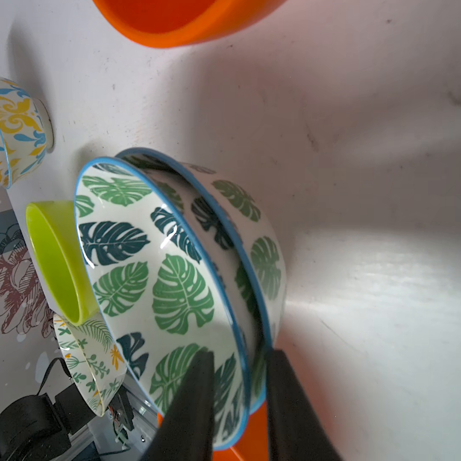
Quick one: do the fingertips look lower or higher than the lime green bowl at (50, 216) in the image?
Lower.

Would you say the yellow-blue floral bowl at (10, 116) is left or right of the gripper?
Left.

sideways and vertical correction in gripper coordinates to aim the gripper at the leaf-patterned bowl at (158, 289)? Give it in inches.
Left: 1.9 in and down: 1.3 in.

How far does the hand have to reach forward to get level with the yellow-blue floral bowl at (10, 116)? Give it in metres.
Approx. 0.218 m.

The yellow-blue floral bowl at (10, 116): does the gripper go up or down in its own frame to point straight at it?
Up.

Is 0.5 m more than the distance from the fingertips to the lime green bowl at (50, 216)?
Yes.

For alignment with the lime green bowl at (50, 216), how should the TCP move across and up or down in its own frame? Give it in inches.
Left: 6.0 in and down: 1.0 in.

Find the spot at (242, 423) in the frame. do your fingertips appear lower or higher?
Higher.

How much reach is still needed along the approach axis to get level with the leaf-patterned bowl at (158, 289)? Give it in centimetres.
Approx. 6.9 cm.

